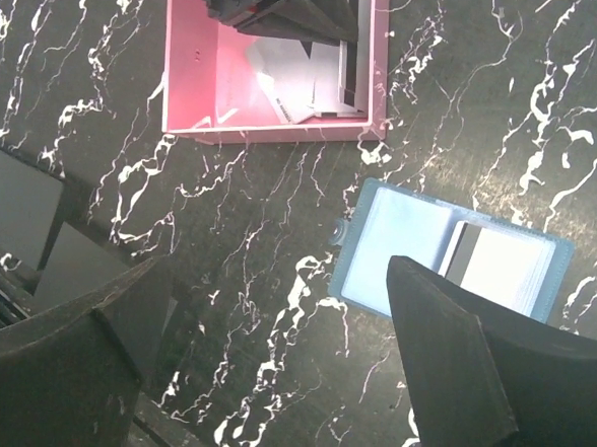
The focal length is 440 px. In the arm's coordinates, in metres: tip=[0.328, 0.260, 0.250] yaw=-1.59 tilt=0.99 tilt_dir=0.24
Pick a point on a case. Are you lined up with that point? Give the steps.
Case: pixel (452, 254)
Spot straight below the gripper: (383, 248)
Error right in the picture: about 0.054 m
Error up in the picture: about -0.005 m
Picture right, in the arm's axes = (cos(yaw), sin(yaw)) = (cos(-1.59), sin(-1.59)) = (-0.019, -1.000)
Picture up, in the arm's axes = (-sin(yaw), cos(yaw)) = (1.000, -0.019)
Move = error right * picture right + error up * picture up = 0.054 * (-0.019, -1.000) + (-0.005) * (1.000, -0.019) = (-0.006, -0.054) m
New position = tip + move = (0.328, 0.260) + (-0.006, -0.054) = (0.322, 0.206) m
Distance to move = sqrt((-0.006)^2 + (-0.054)^2) = 0.054 m
Lined up (within 0.02 m)? 0.054 >= 0.02, so no
